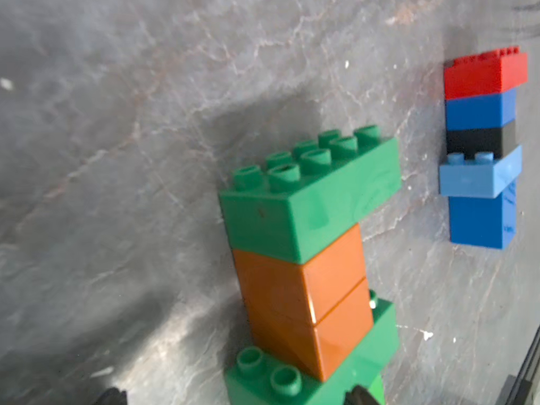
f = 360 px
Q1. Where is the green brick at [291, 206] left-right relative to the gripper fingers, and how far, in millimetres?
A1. right: 16 millimetres

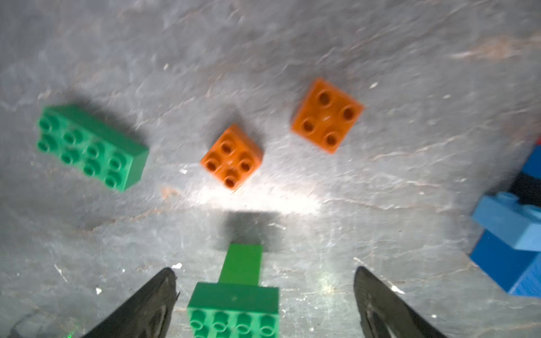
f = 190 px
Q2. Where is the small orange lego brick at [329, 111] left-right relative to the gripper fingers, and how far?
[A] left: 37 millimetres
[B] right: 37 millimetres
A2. B

